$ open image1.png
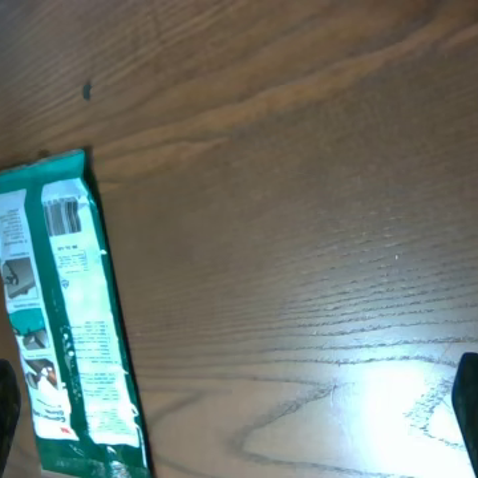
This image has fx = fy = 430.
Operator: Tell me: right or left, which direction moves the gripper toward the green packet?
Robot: Left.
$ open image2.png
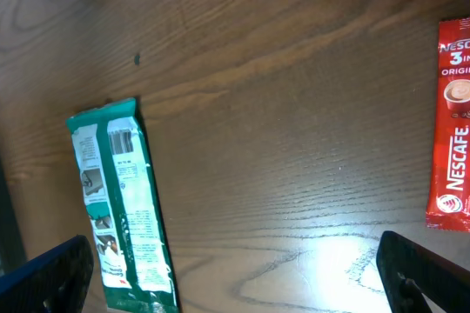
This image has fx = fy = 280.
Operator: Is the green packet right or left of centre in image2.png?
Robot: Left.
